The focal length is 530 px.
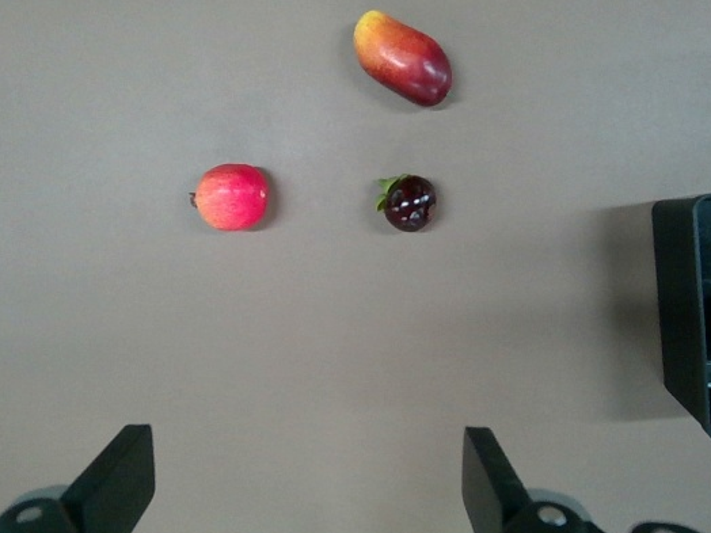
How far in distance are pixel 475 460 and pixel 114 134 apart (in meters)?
0.622

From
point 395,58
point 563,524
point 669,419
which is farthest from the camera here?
point 669,419

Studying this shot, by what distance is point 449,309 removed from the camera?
626mm

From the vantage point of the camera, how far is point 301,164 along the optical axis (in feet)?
2.012

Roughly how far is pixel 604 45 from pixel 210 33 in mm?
441

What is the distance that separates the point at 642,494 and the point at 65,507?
705mm

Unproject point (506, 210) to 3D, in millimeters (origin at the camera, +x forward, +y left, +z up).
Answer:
(604, -172, 64)

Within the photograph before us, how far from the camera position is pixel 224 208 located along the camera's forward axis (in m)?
0.562

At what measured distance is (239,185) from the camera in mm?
561

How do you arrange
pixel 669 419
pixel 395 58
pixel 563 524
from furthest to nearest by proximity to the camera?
pixel 669 419, pixel 395 58, pixel 563 524

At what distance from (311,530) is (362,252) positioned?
0.369 m

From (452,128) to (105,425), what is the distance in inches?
22.78

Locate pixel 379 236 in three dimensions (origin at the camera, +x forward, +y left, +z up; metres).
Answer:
(0.620, -0.027, 0.035)

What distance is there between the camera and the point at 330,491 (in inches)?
26.47

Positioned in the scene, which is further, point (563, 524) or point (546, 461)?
point (546, 461)

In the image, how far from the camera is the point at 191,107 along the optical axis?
613 mm

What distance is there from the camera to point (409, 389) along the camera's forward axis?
64.5cm

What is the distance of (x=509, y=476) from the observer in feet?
0.403

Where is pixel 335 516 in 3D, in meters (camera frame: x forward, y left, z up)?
(0.677, 0.026, -0.320)

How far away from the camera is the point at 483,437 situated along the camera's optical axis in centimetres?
14.2

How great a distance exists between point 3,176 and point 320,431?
513 mm

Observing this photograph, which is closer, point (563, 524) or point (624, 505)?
point (563, 524)

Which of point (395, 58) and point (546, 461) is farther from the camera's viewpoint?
point (546, 461)
